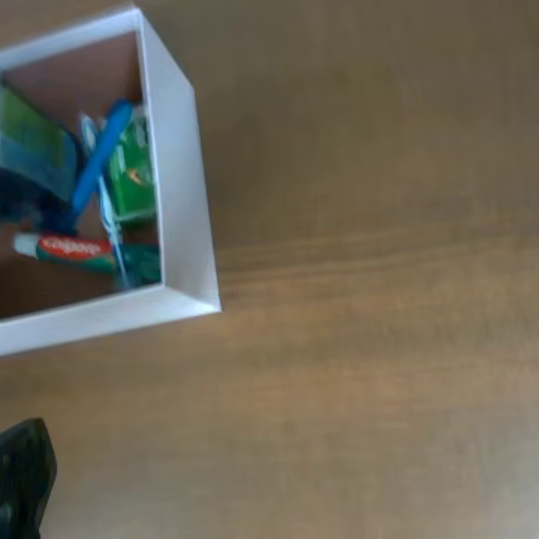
how much further does the gripper need to advance to be level with the toothpaste tube
In centimeters, please. -> 26.3
If the hand keeps moving straight where it points, how far until the fingertips are level with the green packet? In centimeters, please. -> 29.0
How far sideways must you move the gripper to be aligned with the green packet? In centimeters, please. -> 11.9 left
Is the toothpaste tube positioned to the left or right of the gripper in this frame? -> left
